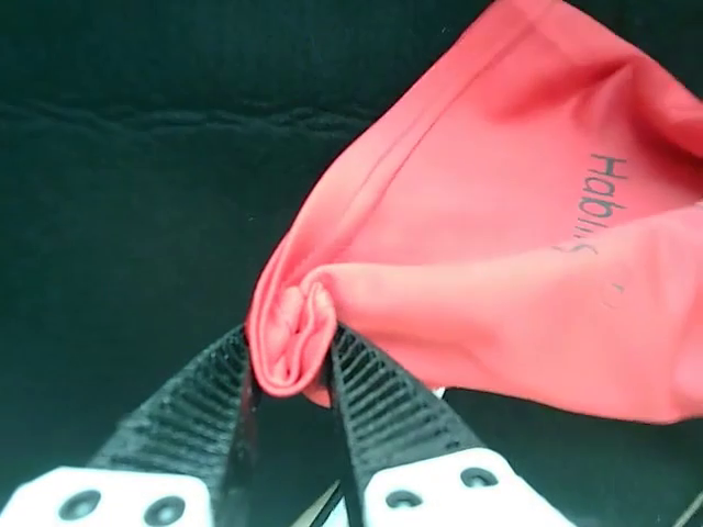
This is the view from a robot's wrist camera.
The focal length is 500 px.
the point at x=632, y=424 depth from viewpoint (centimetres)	24.4
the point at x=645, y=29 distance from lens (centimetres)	23.4
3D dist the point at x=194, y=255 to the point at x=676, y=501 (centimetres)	27.0
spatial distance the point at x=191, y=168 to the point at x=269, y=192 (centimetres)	4.3
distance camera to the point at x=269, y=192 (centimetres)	25.4
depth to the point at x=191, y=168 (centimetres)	25.7
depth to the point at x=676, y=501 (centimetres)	24.4
